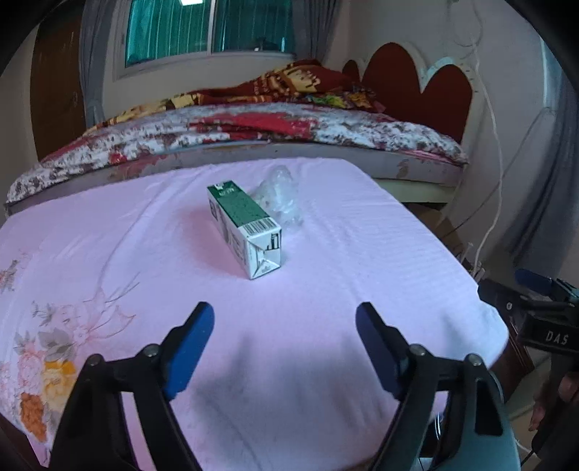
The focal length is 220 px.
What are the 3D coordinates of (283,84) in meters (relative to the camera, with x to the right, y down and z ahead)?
(0.009, -1.040, 1.137)

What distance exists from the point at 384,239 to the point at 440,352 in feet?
0.57

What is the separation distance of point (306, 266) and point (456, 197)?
1.07 m

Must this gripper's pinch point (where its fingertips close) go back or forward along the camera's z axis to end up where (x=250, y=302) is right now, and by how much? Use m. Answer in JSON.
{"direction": "forward", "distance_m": 0.075}

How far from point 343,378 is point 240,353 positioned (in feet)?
0.29

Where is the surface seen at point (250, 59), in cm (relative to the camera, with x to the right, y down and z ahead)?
(-27.6, -160.0, 137.2)

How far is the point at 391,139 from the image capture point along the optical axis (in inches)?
23.52

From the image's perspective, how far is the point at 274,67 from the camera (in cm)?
145.6

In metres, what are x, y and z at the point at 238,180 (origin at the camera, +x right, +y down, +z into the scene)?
(-0.084, -0.126, 0.402)

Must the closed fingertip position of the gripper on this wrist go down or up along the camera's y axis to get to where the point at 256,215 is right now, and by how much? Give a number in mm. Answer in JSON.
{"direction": "up", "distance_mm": 67}

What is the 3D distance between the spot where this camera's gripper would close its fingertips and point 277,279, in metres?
0.10

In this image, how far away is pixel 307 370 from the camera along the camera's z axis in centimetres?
15.7

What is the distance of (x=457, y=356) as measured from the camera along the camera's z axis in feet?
0.50

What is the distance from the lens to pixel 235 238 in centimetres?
22.0

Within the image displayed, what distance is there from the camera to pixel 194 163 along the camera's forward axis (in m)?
0.49

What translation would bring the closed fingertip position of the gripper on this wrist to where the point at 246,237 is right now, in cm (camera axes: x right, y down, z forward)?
(-3.2, -4.3, 6.3)

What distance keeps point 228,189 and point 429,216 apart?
101.9 cm

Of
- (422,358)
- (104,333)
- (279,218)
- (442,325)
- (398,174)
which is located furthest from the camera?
(398,174)

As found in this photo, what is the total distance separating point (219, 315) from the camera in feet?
0.63

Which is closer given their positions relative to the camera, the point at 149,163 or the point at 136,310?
the point at 136,310

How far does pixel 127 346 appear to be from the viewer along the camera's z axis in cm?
15.3

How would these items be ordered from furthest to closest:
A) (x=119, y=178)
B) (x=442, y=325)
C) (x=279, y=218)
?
(x=119, y=178), (x=279, y=218), (x=442, y=325)

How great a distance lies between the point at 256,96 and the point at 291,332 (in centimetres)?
136.3

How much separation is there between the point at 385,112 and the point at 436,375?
157.4cm

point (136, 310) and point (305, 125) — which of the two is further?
point (305, 125)

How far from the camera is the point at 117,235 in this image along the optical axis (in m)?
0.27
